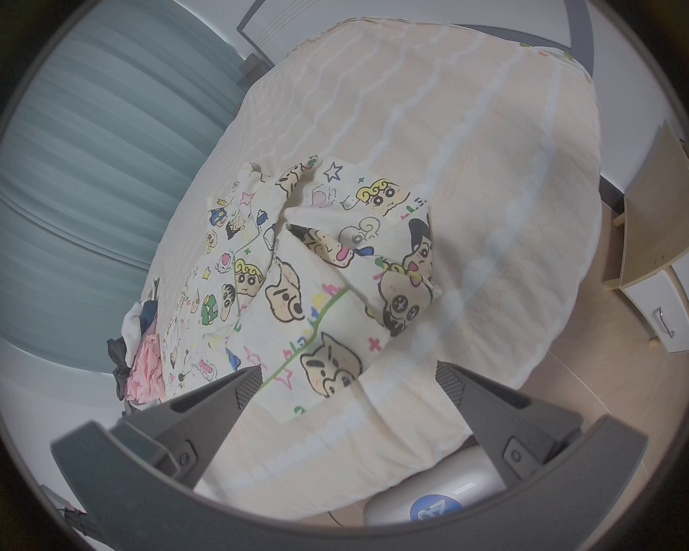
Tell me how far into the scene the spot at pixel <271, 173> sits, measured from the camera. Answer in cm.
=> Approximately 27.3 centimeters.
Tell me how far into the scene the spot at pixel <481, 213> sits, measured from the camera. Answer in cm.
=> Approximately 11.4 centimeters.
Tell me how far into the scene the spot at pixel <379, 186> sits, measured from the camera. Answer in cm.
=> Approximately 16.0 centimeters.
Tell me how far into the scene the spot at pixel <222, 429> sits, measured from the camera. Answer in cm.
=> Approximately 5.1 centimeters.
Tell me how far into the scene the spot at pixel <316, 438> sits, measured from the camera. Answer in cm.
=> Approximately 12.6 centimeters.
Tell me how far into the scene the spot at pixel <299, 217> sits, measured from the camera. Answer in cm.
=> Approximately 19.1 centimeters.
